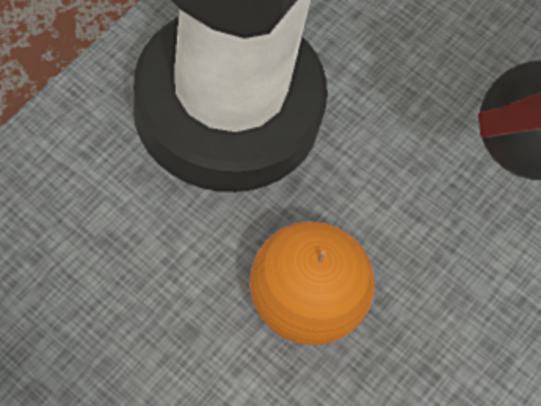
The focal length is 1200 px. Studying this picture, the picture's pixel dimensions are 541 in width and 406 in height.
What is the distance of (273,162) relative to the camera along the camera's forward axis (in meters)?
0.693

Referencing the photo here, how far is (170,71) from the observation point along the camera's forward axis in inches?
27.90

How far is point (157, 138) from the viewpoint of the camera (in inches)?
27.23

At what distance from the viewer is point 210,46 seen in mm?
625

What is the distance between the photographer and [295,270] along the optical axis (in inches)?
24.96

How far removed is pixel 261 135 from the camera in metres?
0.696

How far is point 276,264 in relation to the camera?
2.097 ft
